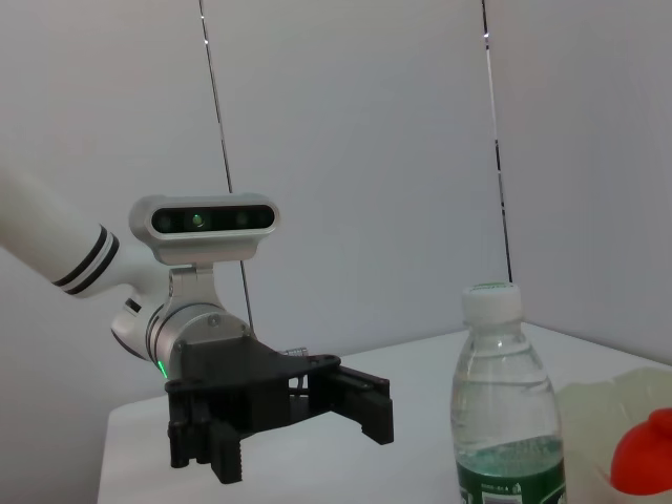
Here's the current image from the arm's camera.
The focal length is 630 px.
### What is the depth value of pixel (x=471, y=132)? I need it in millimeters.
938 mm

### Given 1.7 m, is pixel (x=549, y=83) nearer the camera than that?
yes

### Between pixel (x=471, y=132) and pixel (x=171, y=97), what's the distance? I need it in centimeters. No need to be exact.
43 cm

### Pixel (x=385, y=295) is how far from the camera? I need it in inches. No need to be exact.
36 in

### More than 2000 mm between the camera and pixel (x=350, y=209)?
no

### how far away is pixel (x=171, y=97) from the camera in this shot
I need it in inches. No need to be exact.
32 in

